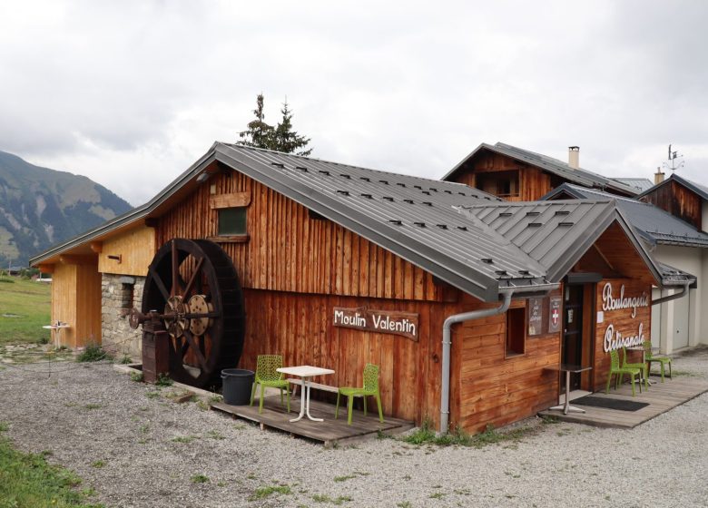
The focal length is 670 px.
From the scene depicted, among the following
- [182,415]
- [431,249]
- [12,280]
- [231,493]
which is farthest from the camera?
[12,280]

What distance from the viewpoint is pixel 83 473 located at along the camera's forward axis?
693cm

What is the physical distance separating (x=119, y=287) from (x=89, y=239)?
4.34 ft

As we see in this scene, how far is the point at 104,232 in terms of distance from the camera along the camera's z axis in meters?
15.1

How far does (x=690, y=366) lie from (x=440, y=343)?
1001cm

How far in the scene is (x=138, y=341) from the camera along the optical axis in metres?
15.1

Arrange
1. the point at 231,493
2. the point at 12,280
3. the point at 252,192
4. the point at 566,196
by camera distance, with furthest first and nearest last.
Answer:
1. the point at 12,280
2. the point at 566,196
3. the point at 252,192
4. the point at 231,493

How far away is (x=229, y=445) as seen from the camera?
26.6 feet

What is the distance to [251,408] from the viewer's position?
9.76 metres

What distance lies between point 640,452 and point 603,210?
381 centimetres

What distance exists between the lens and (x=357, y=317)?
32.1 ft

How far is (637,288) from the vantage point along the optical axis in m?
13.8

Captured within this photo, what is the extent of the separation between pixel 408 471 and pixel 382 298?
2809 millimetres

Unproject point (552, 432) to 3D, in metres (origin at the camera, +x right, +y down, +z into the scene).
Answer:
(2.77, 2.49, 9.32)

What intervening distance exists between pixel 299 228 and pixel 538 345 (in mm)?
4182

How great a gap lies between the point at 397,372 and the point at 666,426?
13.3ft

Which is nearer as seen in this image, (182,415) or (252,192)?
(182,415)

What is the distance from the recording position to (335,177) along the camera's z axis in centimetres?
1176

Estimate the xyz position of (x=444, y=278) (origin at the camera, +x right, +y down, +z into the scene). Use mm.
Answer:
(1070, 285, 7914)

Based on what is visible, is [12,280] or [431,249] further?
[12,280]

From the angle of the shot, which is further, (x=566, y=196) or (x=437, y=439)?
(x=566, y=196)

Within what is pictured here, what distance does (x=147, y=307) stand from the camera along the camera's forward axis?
13.3 meters

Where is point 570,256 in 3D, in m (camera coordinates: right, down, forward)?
(3.04, 0.03, 9.38)
